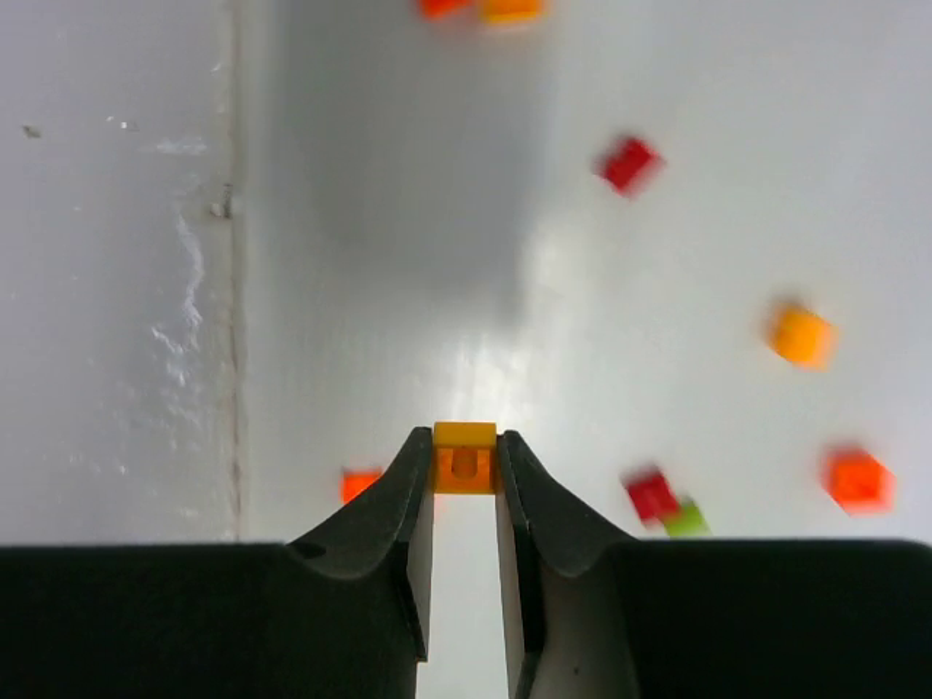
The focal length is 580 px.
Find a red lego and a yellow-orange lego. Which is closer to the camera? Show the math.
Red lego: at (632, 160), depth ≈ 17.7 cm
Yellow-orange lego: at (463, 444), depth ≈ 13.4 cm
Depths: 13.4 < 17.7
Answer: yellow-orange lego
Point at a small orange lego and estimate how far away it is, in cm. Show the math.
Location: (859, 484)
Edge pixels: (861, 449), (861, 513)
Apparent size = 513 - 449 = 64 px
True size ≈ 2.5 cm
Depth = focal length × true size / apparent size = 580 × 2.5 / 64 = 22.7 cm
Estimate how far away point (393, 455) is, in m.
0.218
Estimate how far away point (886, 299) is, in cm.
20.1
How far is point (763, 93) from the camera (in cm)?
17.4
